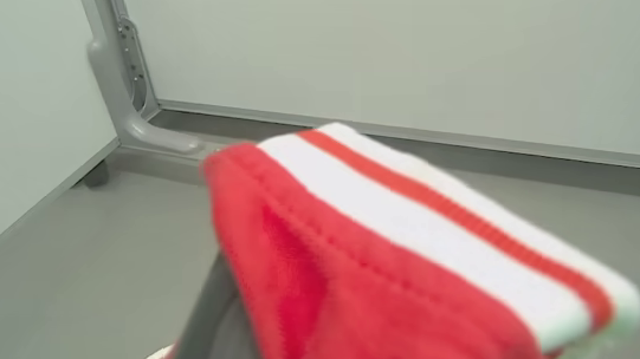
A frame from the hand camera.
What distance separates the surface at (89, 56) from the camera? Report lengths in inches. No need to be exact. About 34 in.
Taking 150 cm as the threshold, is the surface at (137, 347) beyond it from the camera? nope
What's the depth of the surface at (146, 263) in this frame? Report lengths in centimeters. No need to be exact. It's roughly 83 cm from the lens.
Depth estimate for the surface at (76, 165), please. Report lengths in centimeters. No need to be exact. Roughly 88 cm.
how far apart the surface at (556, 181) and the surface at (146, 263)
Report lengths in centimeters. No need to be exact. I get 60 cm.
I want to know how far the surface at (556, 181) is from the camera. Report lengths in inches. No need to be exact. 34 in.
